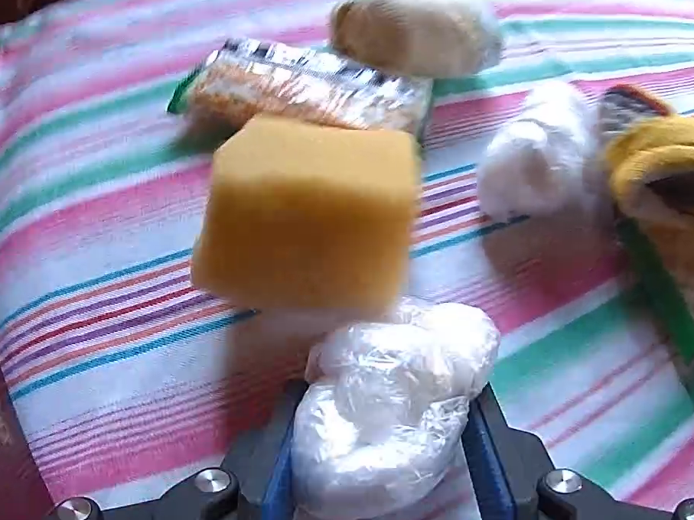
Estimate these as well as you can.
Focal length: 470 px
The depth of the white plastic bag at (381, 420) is 0.100 meters.
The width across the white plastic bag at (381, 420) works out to 0.037 meters.
